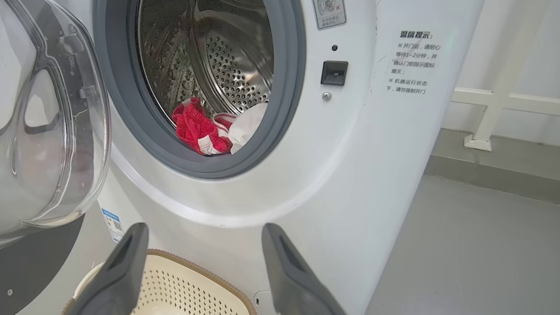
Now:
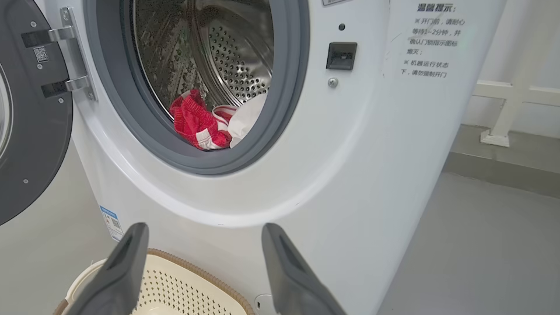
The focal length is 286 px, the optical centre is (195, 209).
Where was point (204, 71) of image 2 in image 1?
[202, 79]
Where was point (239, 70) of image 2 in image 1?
[235, 78]
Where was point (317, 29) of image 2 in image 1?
[313, 49]
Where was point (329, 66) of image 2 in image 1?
[323, 82]
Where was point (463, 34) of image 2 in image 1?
[439, 58]
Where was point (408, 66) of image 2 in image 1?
[392, 84]
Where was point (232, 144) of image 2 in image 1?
[233, 150]
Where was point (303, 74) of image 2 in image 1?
[299, 88]
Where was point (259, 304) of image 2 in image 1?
[258, 301]
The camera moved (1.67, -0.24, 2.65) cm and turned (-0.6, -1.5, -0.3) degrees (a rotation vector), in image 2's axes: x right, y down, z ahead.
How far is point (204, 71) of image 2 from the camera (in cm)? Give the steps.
In image 1: (202, 79)
Lens distortion: small
Corrected for the turn = (202, 79) rotated by (0.6, 1.5, 0.3) degrees = (210, 75)
Shift in x = 210 - 204 = 6 px, too small to triangulate
Estimated depth ≈ 74.9 cm
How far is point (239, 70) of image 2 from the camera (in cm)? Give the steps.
In image 1: (235, 78)
Lens distortion: small
Corrected for the turn = (235, 78) rotated by (0.6, 1.5, 0.3) degrees = (244, 74)
Shift in x = 244 - 239 = 5 px, too small to triangulate
Estimated depth ≈ 70.8 cm
